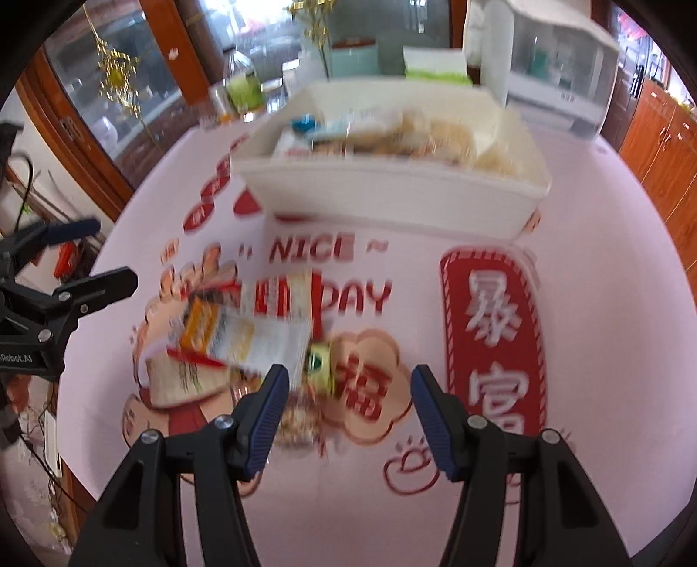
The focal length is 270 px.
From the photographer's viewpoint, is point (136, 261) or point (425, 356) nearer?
point (425, 356)

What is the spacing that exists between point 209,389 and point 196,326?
0.058 meters

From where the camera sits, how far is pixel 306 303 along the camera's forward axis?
235 millimetres

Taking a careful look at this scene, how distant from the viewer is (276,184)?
0.247 m

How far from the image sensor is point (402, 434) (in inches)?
7.29

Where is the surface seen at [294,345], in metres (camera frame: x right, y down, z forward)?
(-0.042, 0.034, 0.196)

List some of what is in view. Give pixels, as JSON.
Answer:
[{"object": "white appliance", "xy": [553, 65]}, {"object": "teal container", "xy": [355, 59]}, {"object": "tissue pack", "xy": [435, 65]}]

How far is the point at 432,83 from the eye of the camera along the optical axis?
280mm

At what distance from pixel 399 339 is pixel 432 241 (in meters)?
0.109

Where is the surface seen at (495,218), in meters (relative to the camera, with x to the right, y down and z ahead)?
(0.133, -0.075, 0.211)

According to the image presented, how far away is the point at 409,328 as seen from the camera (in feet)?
0.728

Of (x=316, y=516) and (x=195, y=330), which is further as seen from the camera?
(x=195, y=330)

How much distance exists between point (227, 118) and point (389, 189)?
0.539 m

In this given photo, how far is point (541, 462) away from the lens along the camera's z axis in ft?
0.171

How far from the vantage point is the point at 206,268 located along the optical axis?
0.945 ft

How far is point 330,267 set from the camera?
261mm

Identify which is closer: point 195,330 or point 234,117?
point 195,330

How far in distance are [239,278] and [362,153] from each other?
197 mm
